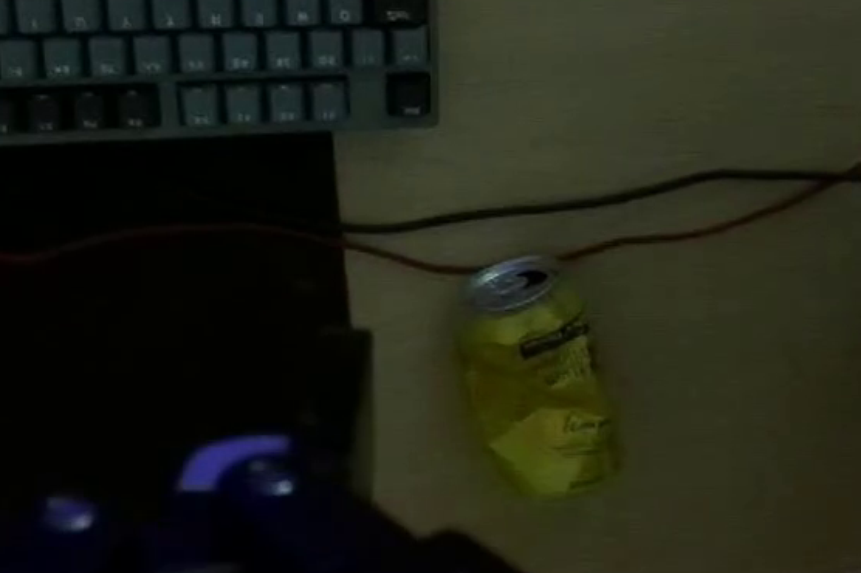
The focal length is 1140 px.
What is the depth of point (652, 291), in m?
0.62
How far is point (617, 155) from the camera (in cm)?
59.0
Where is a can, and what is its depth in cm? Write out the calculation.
Pixel: (544, 386)
Edge pixels: (500, 264), (565, 497)
Size in the image = sqrt((565 - 500)^2 + (497 - 264)^2) = 242 px
Actual size: about 12.6 cm
Depth = focal length * actual size / size in the image = 1140 * 12.6 / 242 = 59.4 cm
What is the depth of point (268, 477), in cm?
11.5
